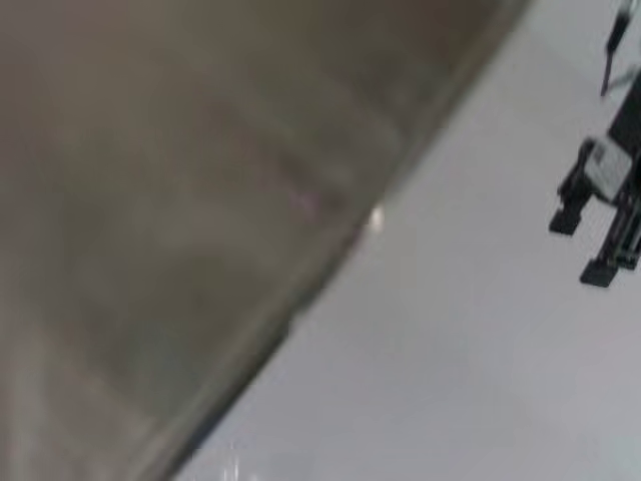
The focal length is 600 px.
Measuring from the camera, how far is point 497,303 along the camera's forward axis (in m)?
0.699

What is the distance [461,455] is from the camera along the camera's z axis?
0.687 m

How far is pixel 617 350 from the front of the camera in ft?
2.367

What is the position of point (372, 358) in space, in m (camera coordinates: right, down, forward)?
(0.049, 0.129, 0.670)

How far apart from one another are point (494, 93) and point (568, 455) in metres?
0.429

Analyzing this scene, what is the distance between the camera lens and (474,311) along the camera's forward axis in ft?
2.278

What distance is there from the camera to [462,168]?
697 millimetres

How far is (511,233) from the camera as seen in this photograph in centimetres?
70.4

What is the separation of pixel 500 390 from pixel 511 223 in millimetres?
191

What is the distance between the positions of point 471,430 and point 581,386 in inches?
5.63

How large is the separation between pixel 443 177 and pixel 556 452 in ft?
1.129

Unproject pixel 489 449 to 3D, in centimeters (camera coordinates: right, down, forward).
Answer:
(18.4, 23.6, 69.5)

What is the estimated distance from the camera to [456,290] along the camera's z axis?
0.691 metres

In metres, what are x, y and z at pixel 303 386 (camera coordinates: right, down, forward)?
(-0.025, 0.155, 0.654)

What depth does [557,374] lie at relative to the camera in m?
0.710

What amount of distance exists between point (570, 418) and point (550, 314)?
0.124m

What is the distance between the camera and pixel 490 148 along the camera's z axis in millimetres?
704

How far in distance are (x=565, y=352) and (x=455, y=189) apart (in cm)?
23.0
